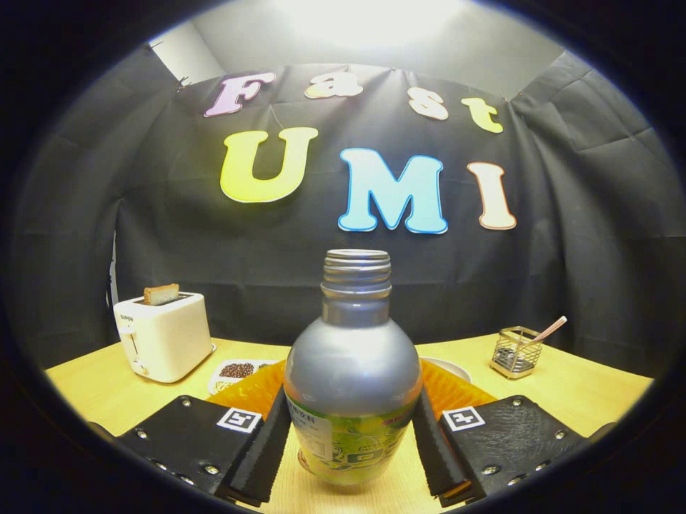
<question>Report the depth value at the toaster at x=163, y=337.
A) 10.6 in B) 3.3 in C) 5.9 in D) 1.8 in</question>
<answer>A</answer>
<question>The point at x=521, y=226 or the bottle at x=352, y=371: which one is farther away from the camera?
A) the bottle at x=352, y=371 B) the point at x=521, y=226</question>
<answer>B</answer>
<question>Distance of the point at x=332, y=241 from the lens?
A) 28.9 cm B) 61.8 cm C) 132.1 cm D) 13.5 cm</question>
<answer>B</answer>
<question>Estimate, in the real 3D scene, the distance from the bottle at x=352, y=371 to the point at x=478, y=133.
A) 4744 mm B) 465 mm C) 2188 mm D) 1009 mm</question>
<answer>D</answer>
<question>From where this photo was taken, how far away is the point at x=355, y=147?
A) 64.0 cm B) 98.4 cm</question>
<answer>A</answer>
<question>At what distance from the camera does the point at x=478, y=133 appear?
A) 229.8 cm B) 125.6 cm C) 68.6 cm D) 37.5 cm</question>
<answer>C</answer>
